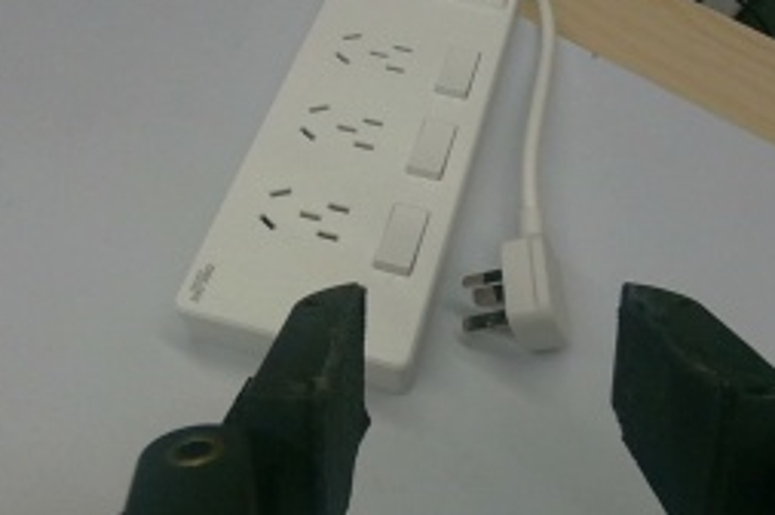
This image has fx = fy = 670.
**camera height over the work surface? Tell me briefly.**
The camera is 9.0 inches above the work surface.

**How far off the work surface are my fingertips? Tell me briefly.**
The tool tip's height over the work surface is 4.9 inches.

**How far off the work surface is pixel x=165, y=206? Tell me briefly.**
Measured up from the work surface, pixel x=165, y=206 is at 0.0 inches.

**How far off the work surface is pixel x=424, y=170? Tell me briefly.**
Pixel x=424, y=170 is 0.9 inches above the work surface.

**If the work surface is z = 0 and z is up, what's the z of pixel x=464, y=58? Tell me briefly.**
Pixel x=464, y=58 is 0.9 inches above the work surface.

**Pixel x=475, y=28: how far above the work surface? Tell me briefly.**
Pixel x=475, y=28 is 0.9 inches above the work surface.

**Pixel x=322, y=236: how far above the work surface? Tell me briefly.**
Measured up from the work surface, pixel x=322, y=236 is at 0.9 inches.

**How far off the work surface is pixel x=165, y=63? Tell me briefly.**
Measured up from the work surface, pixel x=165, y=63 is at 0.0 inches.

